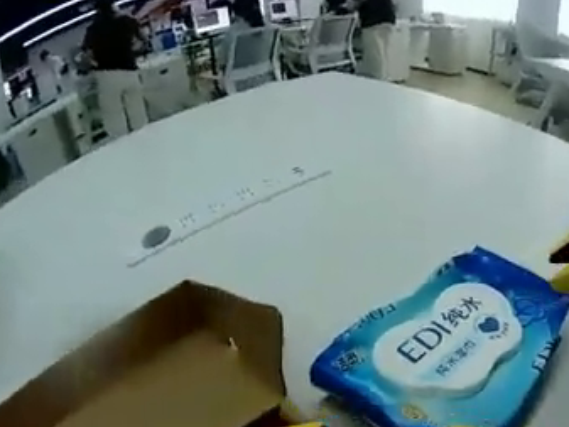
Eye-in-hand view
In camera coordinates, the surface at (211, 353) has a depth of 21.9 cm.
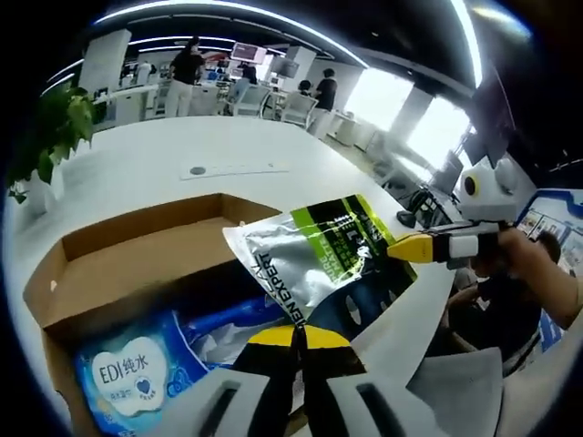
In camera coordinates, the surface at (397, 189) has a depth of 200.3 cm.
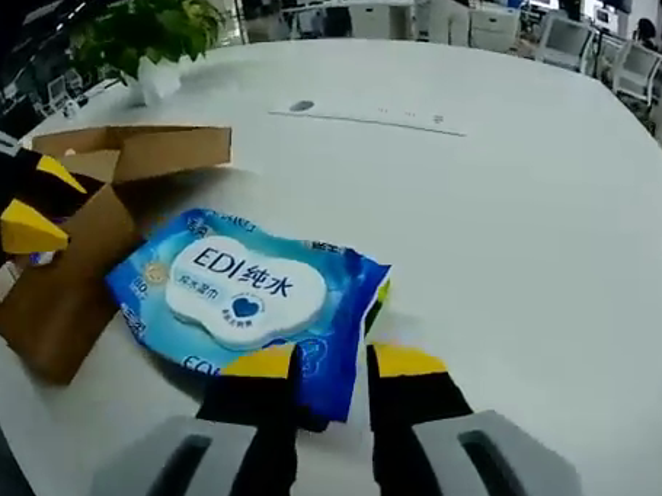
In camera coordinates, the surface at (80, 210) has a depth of 16.8 cm.
